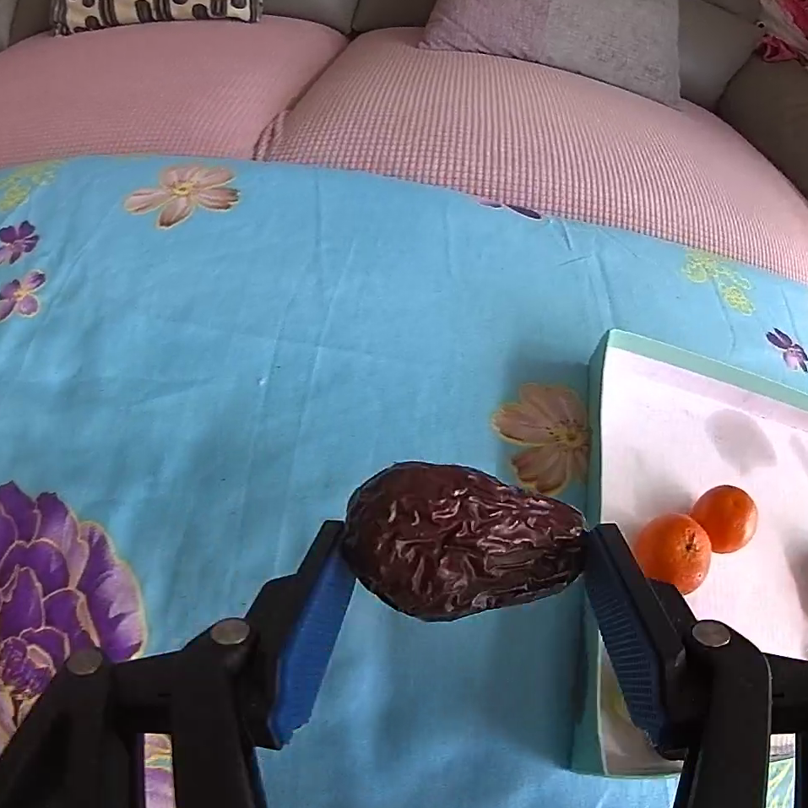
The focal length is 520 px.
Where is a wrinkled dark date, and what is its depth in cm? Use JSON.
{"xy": [443, 541], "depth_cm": 10.3}
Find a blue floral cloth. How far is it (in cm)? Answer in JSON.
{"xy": [105, 393], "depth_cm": 22.0}
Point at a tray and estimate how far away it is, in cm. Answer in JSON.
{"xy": [682, 424], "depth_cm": 29.6}
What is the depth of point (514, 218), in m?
0.384
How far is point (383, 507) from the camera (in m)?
0.106
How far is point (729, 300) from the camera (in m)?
0.392
